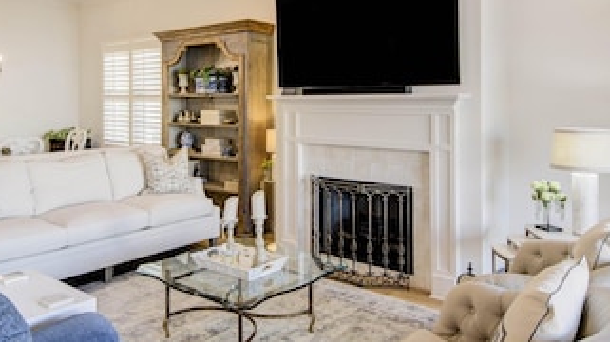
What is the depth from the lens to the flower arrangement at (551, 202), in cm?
334.0
